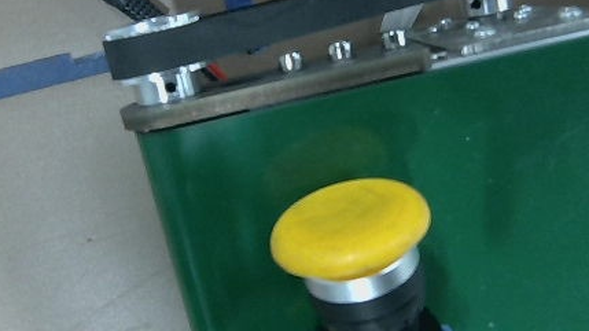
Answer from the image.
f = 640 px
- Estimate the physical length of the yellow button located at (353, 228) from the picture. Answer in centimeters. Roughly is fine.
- 4 centimetres
